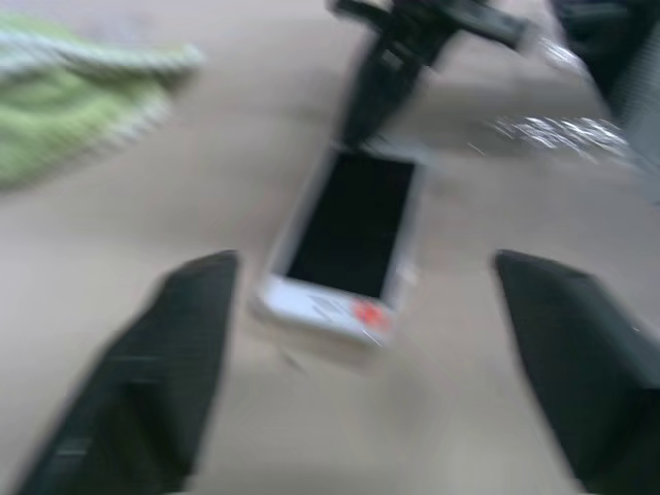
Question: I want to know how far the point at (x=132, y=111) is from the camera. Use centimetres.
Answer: 21.9 cm

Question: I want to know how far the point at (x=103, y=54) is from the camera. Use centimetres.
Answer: 21.5 cm

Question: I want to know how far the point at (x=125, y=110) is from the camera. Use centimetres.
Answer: 21.6 cm

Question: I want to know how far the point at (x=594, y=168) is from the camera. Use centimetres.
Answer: 23.1 cm

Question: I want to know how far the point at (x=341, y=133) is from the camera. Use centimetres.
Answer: 23.0 cm

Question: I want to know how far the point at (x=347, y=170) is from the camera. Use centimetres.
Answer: 22.9 cm

